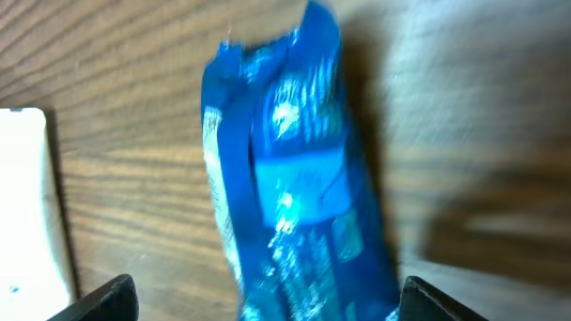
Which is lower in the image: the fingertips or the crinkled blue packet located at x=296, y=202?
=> the fingertips
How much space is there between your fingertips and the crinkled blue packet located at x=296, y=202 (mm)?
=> 30 mm
